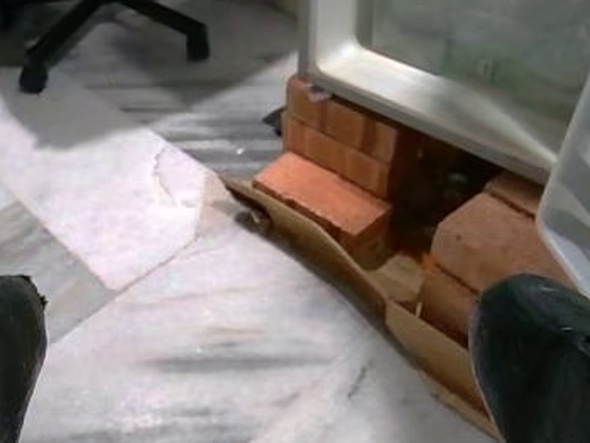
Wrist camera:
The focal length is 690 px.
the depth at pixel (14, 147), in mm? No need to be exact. roughly 1275 millimetres
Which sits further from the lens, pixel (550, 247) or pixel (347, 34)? pixel (347, 34)
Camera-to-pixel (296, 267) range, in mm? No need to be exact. roughly 1044 millimetres
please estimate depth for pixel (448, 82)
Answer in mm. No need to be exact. roughly 959 millimetres
